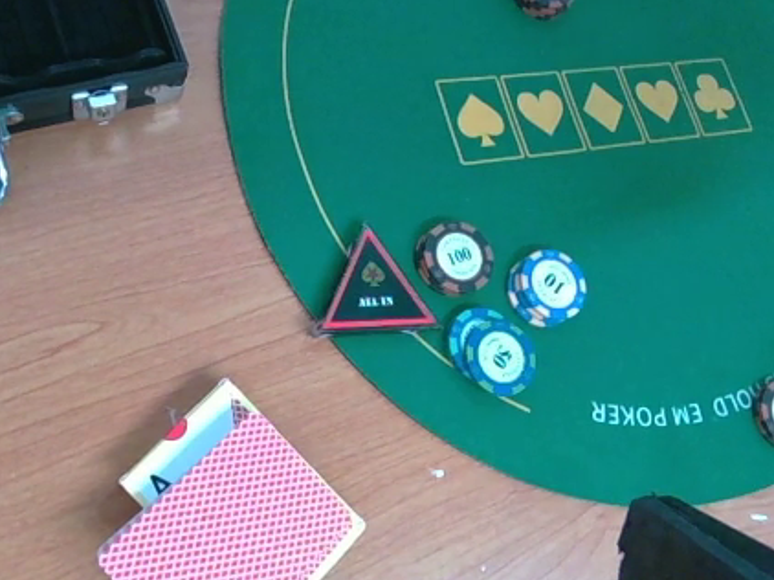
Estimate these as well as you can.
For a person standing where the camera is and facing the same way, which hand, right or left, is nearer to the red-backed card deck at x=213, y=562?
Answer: left
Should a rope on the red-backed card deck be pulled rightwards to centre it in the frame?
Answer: yes
